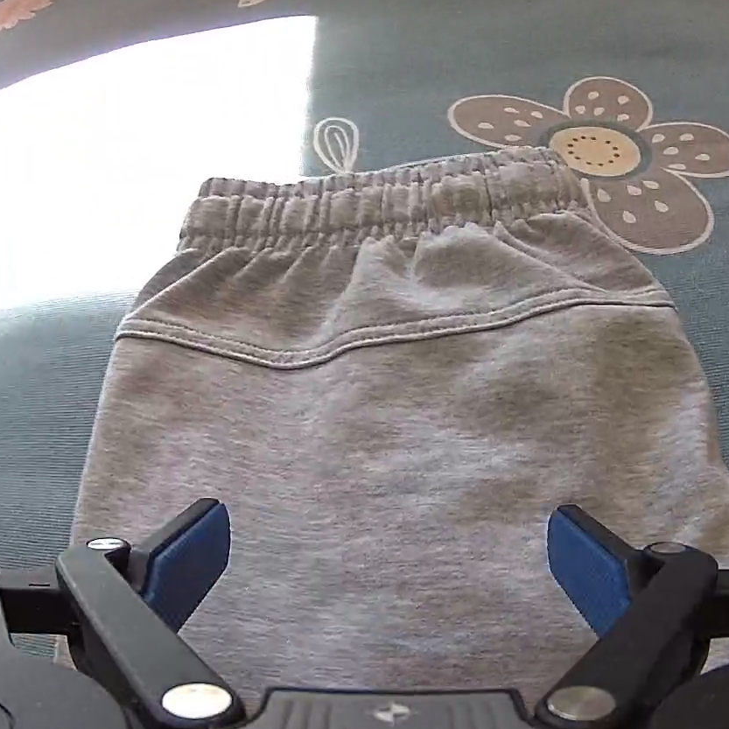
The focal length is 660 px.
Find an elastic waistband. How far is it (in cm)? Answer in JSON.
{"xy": [484, 189], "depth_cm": 24.4}
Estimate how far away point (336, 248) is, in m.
0.247
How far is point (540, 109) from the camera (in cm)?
34.4
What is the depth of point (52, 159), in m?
0.387
